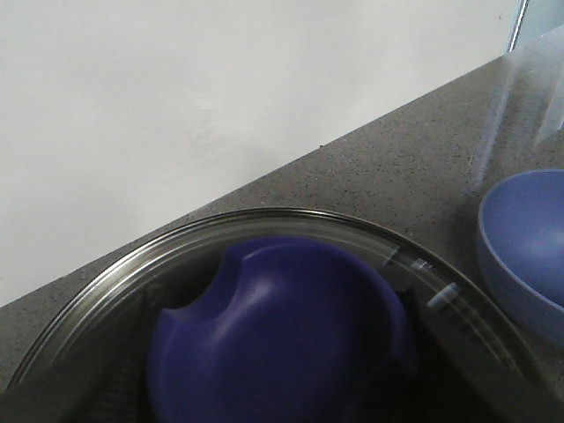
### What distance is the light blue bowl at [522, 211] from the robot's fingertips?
291 millimetres

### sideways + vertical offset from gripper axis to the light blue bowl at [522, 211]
right: 189 millimetres and down: 59 millimetres

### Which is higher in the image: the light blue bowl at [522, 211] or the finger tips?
the light blue bowl at [522, 211]

